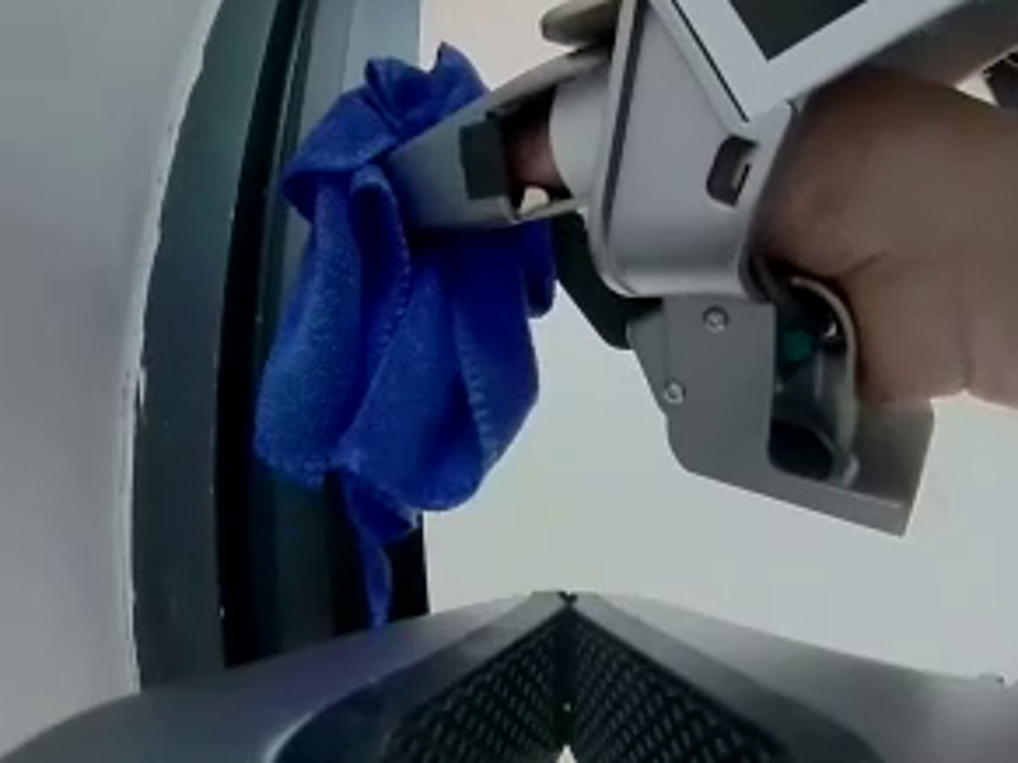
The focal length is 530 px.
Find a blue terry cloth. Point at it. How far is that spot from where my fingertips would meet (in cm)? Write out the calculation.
Where the fingertips would meet: pixel (595, 593), depth ≈ 11.0 cm
Blue terry cloth: pixel (397, 383), depth ≈ 14.3 cm
Ahead = object depth - fingertip depth = 14.3 - 11.0 = 3.3 cm
Right of the fingertips ≈ -5.3 cm
Down from the fingertips ≈ -4.4 cm
Total distance = sqrt(ahead^2 + right^2 + down^2) = sqrt(3.3^2 + (-5.3)^2 + (-4.4)^2) = 7.6 cm
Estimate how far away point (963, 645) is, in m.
0.34
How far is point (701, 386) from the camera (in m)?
0.13
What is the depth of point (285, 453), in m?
0.14
